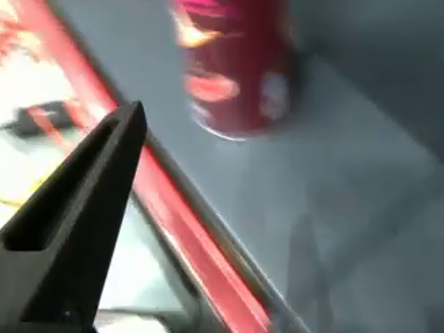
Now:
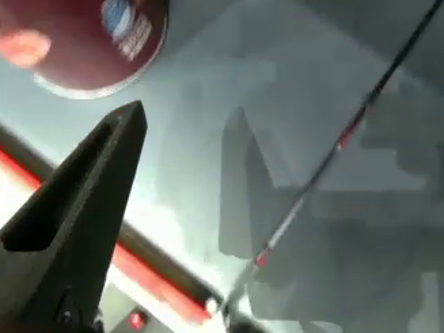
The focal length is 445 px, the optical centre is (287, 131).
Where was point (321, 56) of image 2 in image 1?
[397, 153]
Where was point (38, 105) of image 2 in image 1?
[185, 136]
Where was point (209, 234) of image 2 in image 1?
[282, 260]
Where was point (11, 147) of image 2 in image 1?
[156, 159]
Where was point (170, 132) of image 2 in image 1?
[272, 178]
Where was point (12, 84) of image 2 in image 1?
[172, 119]
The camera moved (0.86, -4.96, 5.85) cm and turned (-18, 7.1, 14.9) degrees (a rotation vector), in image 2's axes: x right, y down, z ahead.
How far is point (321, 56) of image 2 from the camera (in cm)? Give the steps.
Same point in image 1: (397, 153)
Lens distortion: small
Without the rotation = (397, 153) rotated by (18, -7.1, -14.9) degrees = (327, -10)
Parallax in y = -10 - 56 = -66 px
Pixels from centre = -10 - 131 = -141 px
Depth = (focal length * move down - pixels from centre * move ahead) / parallax = (445 * (-4.96) - (-141) * 5.85) / (-66) = (-2207.2 - (-824.85)) / (-66) = -1382.35 / (-66) = 20.9 cm
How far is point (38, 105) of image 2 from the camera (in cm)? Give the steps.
Same point in image 1: (185, 136)
Lens distortion: small
Without the rotation = (185, 136) rotated by (18, -7.1, -14.9) degrees = (106, 27)
Parallax in y = 27 - 105 = -78 px
Pixels from centre = 27 - 131 = -104 px
Depth = (focal length * move down - pixels from centre * move ahead) / parallax = (445 * (-4.96) - (-104) * 5.85) / (-78) = (-2207.2 - (-608.4)) / (-78) = -1598.8 / (-78) = 20.5 cm
